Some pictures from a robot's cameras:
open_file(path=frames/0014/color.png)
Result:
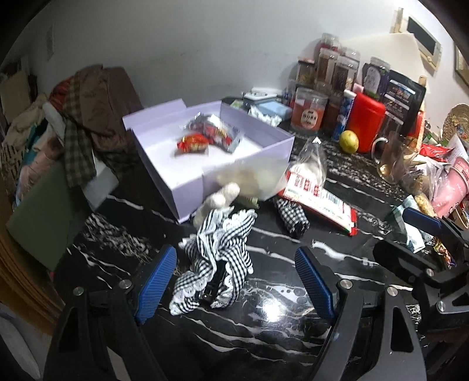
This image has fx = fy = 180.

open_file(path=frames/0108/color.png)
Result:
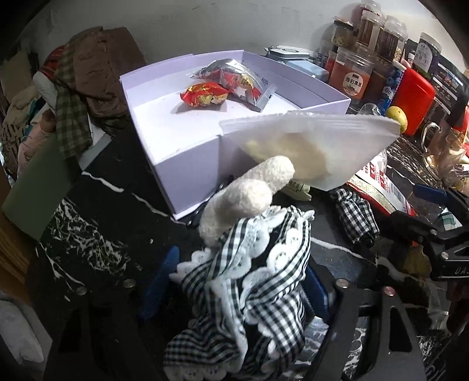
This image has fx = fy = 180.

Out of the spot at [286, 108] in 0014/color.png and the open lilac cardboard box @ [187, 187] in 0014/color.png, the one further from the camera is the spot at [286, 108] in 0014/color.png.
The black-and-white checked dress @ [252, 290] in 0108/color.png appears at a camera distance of seven centimetres.
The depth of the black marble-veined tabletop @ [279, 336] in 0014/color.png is fourteen centimetres.
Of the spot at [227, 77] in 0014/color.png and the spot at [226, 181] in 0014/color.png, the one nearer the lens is the spot at [226, 181] in 0014/color.png.
